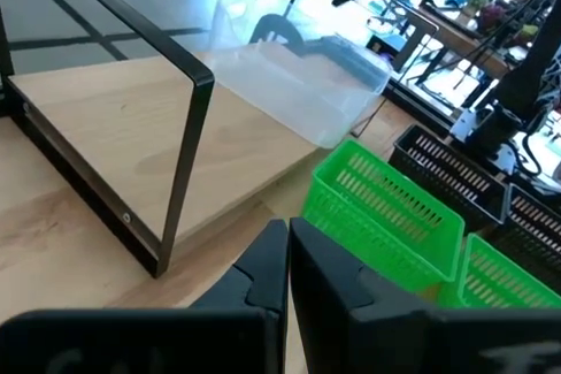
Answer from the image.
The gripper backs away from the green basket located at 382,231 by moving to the left.
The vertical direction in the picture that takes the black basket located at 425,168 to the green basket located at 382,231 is down.
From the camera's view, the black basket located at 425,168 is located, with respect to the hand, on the right.
